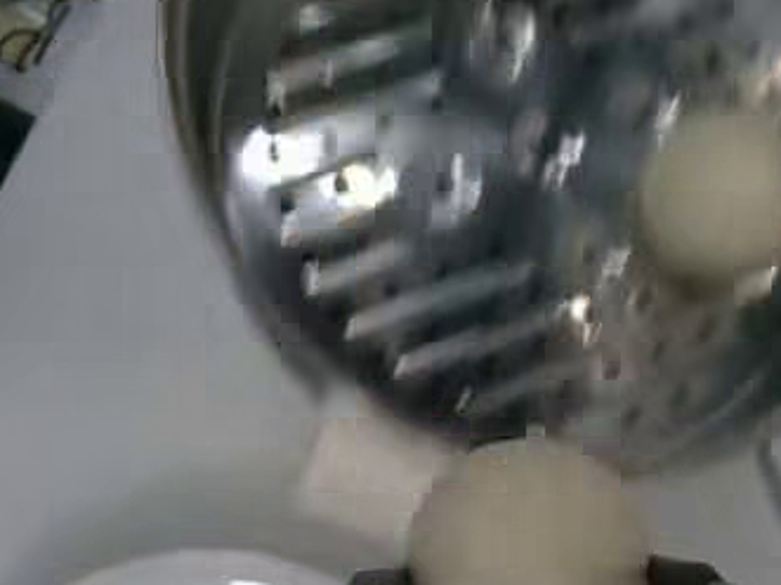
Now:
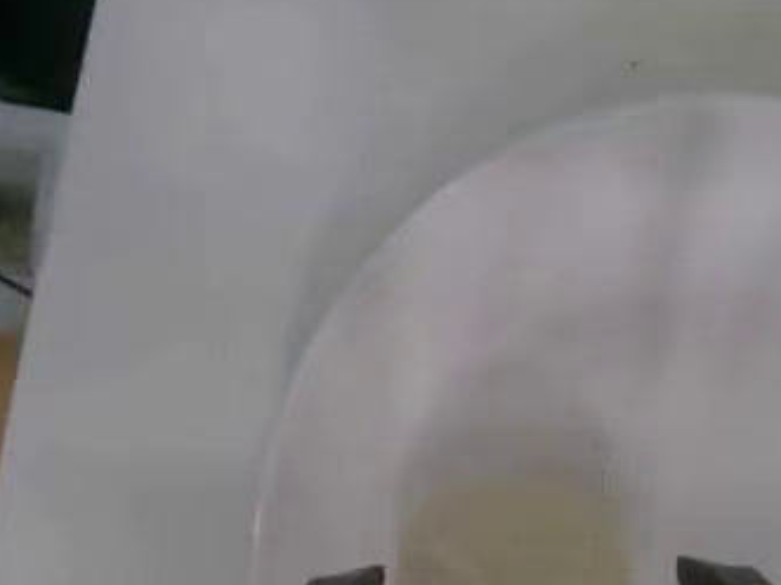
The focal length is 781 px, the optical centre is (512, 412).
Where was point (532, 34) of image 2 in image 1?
[186, 464]
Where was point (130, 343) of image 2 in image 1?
out of view
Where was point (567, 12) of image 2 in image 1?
[213, 455]
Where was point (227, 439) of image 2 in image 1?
out of view
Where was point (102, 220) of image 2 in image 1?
out of view
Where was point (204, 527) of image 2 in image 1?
out of view
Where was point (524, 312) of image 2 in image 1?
out of view
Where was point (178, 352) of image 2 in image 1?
out of view
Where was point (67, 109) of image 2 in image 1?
out of view
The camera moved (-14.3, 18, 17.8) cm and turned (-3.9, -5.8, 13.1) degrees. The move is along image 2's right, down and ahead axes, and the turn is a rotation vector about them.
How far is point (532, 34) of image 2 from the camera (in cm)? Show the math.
Same point in image 1: (186, 464)
Lens distortion: small
Without the rotation = (186, 464) rotated by (3.9, 5.8, -13.1) degrees = (289, 471)
Parallax in y = 471 - 34 = 437 px
Pixels from centre = 471 - 412 = 59 px
Depth = (focal length * move down - pixels from centre * move ahead) / parallax = (781 * 18 - 59 * 17.8) / 437 = (14058 - 1050.2) / 437 = 13007.8 / 437 = 29.8 cm
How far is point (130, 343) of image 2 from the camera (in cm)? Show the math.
Same point in image 1: out of view, so can't triangulate
Estimated depth ≈ 27.9 cm
